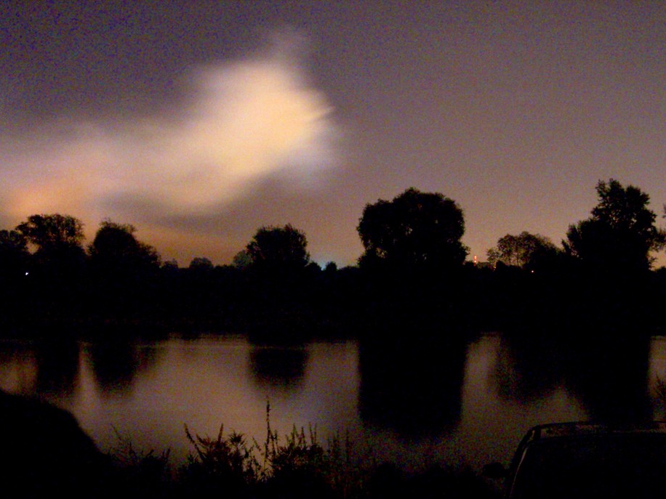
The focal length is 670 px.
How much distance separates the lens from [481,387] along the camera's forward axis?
71.2ft

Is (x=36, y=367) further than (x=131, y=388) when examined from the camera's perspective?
Yes

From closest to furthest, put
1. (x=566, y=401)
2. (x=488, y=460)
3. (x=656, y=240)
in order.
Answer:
(x=488, y=460), (x=566, y=401), (x=656, y=240)

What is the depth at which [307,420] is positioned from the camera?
15936mm

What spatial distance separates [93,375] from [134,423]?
30.6 feet

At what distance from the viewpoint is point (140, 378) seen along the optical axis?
23.4 metres

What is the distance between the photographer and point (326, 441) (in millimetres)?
13267

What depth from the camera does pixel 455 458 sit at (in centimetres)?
1189

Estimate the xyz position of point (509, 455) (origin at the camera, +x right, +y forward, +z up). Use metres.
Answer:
(3.19, 12.14, -3.72)

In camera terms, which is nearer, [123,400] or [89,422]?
[89,422]

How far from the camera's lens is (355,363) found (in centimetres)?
2868

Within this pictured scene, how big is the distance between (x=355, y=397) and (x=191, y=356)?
1377cm

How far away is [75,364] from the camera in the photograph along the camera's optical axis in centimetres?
2745

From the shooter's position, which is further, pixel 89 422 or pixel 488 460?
pixel 89 422

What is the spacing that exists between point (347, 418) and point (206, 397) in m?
5.38

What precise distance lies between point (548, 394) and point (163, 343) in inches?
965

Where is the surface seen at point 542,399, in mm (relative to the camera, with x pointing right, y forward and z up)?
(5817, 18632, -4175)

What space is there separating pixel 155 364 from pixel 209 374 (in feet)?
12.5

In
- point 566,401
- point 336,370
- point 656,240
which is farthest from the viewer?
point 656,240

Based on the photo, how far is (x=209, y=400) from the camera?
19.0 metres

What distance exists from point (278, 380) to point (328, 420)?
7.55 m

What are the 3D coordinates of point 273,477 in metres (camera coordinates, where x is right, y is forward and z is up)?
(-0.75, 8.47, -2.87)

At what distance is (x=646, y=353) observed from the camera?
33567mm
